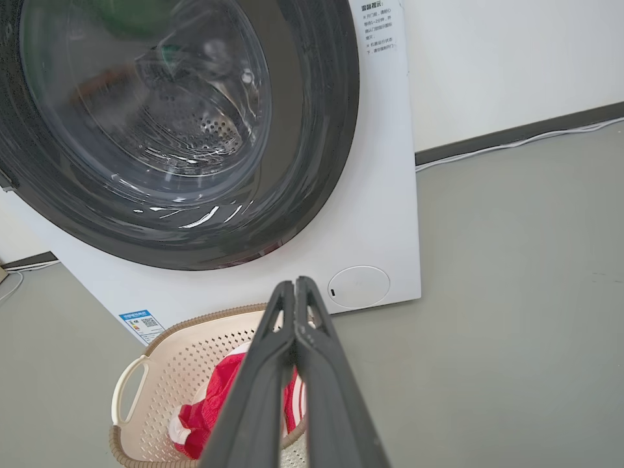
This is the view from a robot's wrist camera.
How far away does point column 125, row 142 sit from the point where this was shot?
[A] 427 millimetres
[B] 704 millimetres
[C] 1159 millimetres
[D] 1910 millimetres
A
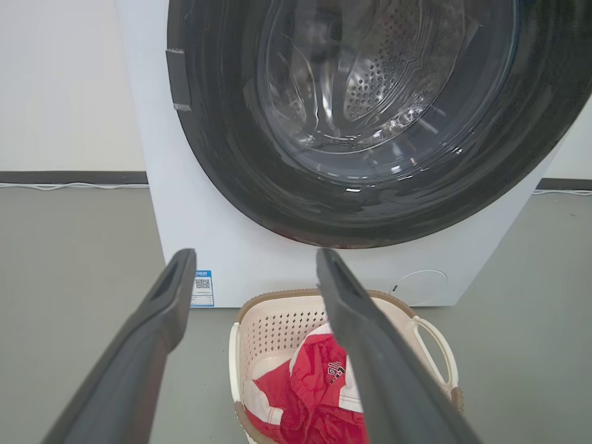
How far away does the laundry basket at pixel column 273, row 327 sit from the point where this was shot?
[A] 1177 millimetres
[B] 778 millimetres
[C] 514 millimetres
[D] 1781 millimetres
C
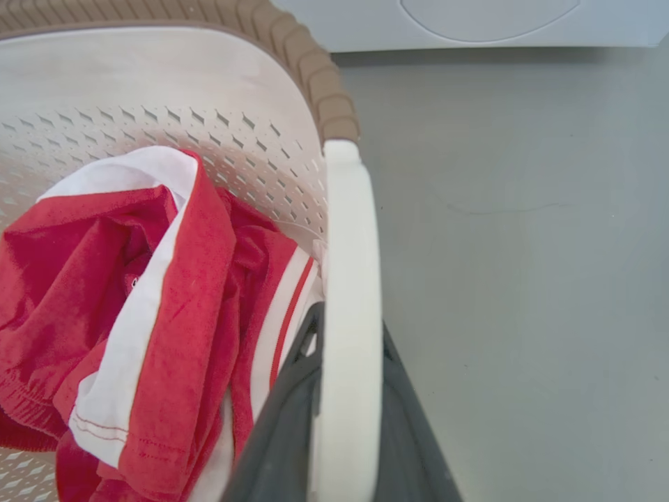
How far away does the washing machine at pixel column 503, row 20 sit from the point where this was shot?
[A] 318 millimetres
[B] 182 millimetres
B
